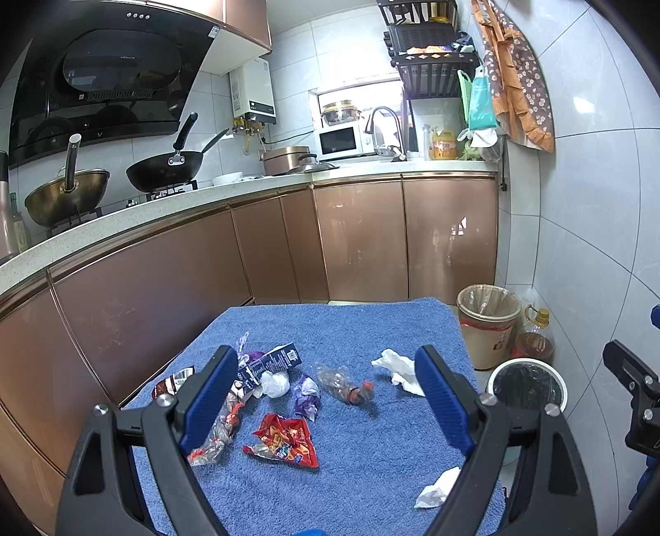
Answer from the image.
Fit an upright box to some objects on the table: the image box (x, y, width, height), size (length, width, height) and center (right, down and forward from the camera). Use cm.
1. red snack wrapper: [243, 413, 75, 55]; [9.2, 6.7, 6.3]; [-5.7, 19.9, 25.6] cm

